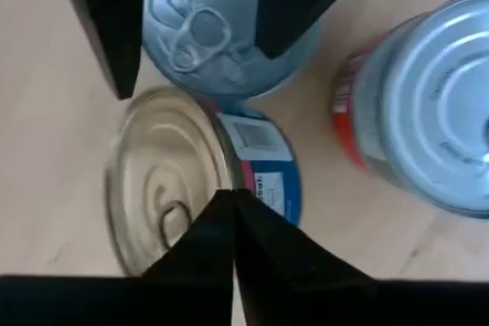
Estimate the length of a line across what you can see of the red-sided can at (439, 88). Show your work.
True size ~ 7.5 cm
Endpoints: (439, 8), (439, 207)
Size in pixels = 207 - 8 = 199 px
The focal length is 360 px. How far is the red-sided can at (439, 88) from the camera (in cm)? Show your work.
Depth = focal length * true size / size in pixels = 360 * 7.5 / 199 = 13.6 cm
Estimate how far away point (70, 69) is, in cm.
19.9
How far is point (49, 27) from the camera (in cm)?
19.7
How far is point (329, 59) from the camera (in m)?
0.193
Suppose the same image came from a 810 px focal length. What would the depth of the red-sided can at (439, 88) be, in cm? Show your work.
Depth = focal length * true size / size in pixels = 810 * 7.5 / 199 = 30.5 cm
